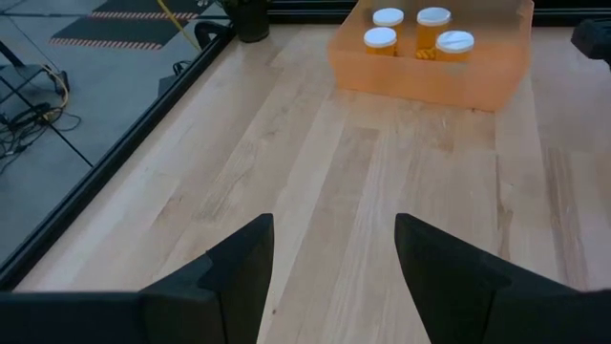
Query: How far do I shift left or right to line up with the orange bin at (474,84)?
Result: 195 millimeters right or so.
Query: Hand frame: the orange bin's up/down offset from the tool axis?
Result: 30 millimeters up in the tool frame.
Query: How far does the hand have to reach forward to get level with the orange bin?
Result: Roughly 301 millimeters ahead of the tips.
